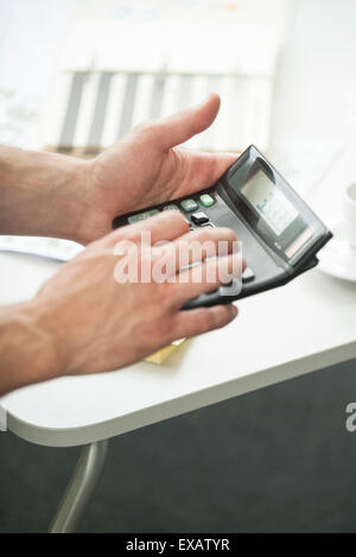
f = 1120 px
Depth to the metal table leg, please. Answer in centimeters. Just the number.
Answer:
108.1
